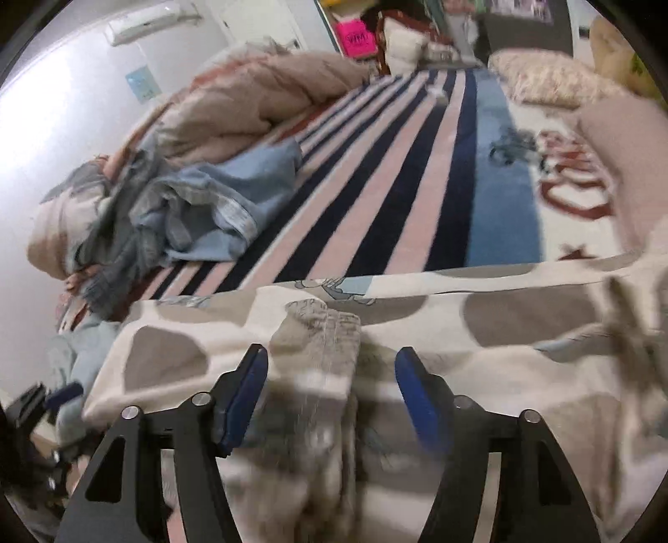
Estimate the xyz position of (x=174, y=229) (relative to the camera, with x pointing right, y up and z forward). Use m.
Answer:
(-0.219, 0.078, 0.315)

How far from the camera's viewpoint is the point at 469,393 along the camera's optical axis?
11.4 cm

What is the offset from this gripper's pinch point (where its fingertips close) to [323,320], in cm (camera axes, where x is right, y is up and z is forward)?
(-0.4, 1.5, 2.0)

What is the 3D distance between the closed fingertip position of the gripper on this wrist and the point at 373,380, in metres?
0.04

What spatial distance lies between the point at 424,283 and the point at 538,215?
0.456 ft

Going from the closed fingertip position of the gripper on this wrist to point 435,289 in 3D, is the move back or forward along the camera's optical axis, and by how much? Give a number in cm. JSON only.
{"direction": "forward", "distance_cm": 4.4}

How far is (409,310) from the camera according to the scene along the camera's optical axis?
16.9 centimetres

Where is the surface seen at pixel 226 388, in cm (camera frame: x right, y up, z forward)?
(-3.5, -3.6, 7.9)

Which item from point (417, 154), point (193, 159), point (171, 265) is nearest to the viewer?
point (417, 154)

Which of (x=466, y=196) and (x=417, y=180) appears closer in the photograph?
(x=466, y=196)

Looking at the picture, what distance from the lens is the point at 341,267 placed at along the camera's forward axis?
0.725ft

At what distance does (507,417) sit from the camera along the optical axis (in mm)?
62

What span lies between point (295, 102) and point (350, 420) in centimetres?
79.5

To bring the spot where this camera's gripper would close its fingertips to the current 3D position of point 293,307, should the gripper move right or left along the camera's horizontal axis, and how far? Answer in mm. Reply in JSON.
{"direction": "left", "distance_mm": 24}

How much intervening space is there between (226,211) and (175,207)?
9.5cm

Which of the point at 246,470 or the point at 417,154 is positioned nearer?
the point at 246,470

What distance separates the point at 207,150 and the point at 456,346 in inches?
26.61

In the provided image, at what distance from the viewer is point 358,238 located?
0.24 m

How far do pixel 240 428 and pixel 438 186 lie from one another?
0.27 meters

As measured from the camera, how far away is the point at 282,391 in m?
0.12

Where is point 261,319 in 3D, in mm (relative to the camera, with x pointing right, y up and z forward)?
(-47, -25, 178)

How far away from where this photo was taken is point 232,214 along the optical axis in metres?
0.28

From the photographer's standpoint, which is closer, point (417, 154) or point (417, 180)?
point (417, 180)

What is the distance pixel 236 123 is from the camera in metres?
0.55

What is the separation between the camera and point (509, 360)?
0.367 ft

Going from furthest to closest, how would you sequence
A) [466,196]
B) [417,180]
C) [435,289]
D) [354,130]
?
[354,130] → [417,180] → [466,196] → [435,289]

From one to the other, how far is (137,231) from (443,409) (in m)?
0.44
